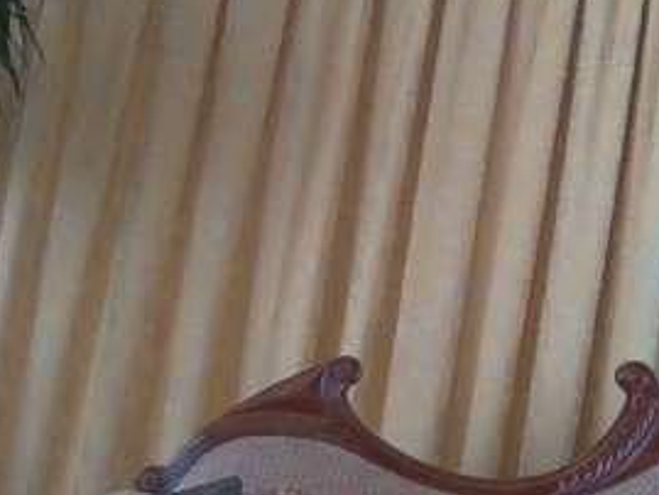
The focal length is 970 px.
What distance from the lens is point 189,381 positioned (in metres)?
2.373

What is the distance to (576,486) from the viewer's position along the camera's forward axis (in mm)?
1777

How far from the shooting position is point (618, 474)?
70.23 inches

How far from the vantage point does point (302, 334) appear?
2.344 m

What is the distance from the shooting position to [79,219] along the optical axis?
240.9cm

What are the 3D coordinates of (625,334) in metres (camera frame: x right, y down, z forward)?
(0.717, 0.210, 2.275)

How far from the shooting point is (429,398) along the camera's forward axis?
91.64 inches

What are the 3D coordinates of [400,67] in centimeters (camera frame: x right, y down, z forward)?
(17.8, -44.4, 238.9)

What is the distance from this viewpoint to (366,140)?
2.385 m

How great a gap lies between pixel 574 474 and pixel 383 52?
114.3cm

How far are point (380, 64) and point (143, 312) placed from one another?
84.1 centimetres

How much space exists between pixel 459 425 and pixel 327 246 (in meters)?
0.544

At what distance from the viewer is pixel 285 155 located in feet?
7.853

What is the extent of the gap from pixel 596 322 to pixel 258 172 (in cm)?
90.2

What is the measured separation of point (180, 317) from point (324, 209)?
0.438 m

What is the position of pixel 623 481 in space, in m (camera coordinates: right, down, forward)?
(0.557, 0.444, 1.774)

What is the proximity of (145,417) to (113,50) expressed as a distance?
35.42 inches

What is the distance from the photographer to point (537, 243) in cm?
234.8
